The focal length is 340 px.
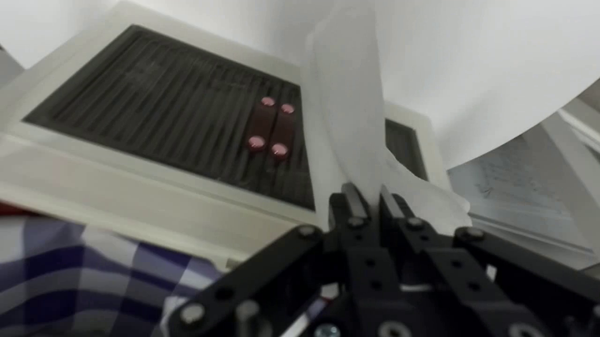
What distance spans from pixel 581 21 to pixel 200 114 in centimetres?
46.2

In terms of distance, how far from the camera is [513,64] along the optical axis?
465mm

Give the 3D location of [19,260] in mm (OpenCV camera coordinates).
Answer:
(-204, 66, 250)

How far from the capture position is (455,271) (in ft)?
0.315

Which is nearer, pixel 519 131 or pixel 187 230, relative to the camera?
pixel 187 230

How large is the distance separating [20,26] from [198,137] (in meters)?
0.387

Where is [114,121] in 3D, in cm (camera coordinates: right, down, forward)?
(-16.9, -4.4, 31.1)

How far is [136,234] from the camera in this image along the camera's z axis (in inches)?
9.86

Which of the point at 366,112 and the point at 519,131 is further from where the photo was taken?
the point at 519,131

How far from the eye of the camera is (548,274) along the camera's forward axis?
0.102 meters

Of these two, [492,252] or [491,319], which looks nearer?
[491,319]

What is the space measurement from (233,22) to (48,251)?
1.127 ft

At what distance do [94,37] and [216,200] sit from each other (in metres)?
0.257

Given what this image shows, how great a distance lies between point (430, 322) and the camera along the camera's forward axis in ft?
0.280

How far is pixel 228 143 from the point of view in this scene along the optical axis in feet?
1.113

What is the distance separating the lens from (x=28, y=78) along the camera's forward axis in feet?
1.022

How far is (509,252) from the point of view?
0.371 feet
